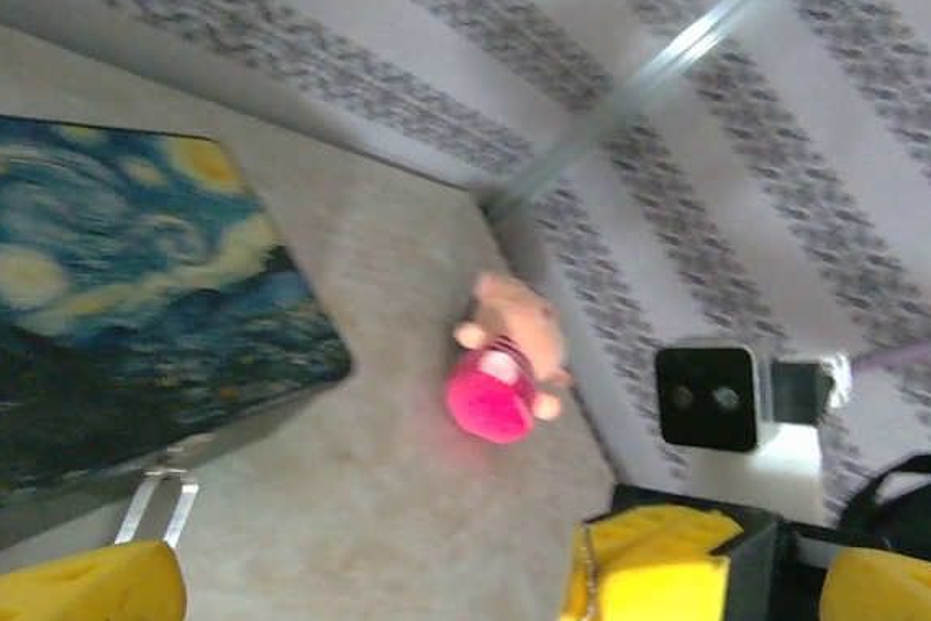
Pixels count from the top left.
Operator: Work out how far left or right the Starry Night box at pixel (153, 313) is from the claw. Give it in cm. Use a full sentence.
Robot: The sideways correction needed to align the end effector with the Starry Night box at pixel (153, 313) is 16.6 centimeters to the left.
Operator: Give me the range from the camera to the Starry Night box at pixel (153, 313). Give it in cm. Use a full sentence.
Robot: From the look of it, the Starry Night box at pixel (153, 313) is 30.4 centimeters from the camera.
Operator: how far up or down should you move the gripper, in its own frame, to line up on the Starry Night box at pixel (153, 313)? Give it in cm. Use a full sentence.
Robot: For the arm to point straight at the Starry Night box at pixel (153, 313), its up/down shift in the tool frame is 4.9 centimeters down.
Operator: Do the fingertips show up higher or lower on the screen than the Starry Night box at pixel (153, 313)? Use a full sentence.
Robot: The fingertips are lower in the picture.
